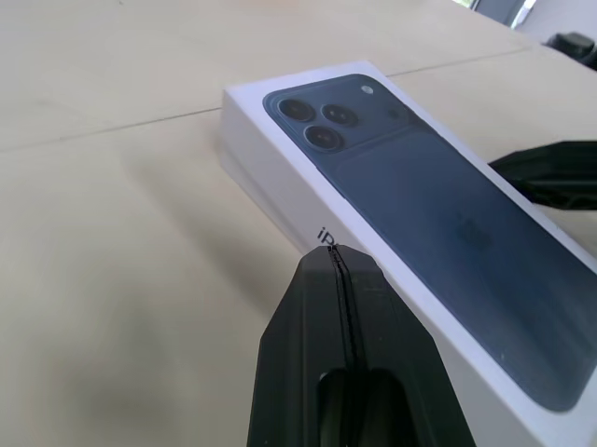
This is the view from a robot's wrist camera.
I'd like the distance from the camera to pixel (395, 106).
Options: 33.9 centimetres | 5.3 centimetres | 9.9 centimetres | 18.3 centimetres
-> 18.3 centimetres
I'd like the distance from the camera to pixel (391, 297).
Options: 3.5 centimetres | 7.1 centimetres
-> 7.1 centimetres
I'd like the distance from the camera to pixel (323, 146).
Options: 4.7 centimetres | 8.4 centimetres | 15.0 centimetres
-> 15.0 centimetres
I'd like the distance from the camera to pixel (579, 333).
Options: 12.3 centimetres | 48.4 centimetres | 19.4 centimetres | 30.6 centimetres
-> 12.3 centimetres
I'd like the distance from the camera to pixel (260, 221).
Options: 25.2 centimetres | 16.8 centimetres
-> 16.8 centimetres
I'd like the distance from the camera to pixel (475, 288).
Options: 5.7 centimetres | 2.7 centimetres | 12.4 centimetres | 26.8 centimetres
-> 12.4 centimetres
